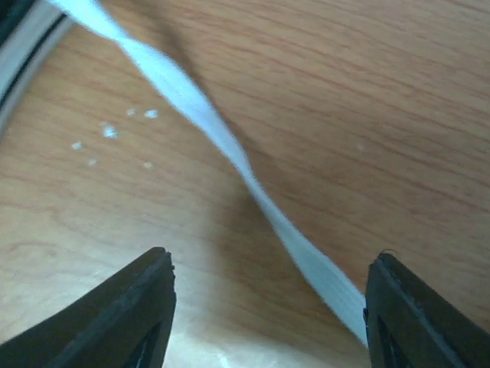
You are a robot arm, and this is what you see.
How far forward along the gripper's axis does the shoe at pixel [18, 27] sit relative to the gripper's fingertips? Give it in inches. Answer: 1.5in in the pointing direction.
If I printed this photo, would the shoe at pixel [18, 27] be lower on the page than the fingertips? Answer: No.
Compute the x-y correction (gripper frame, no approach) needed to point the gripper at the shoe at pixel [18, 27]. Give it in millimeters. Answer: Move the gripper 76mm left and 57mm up.
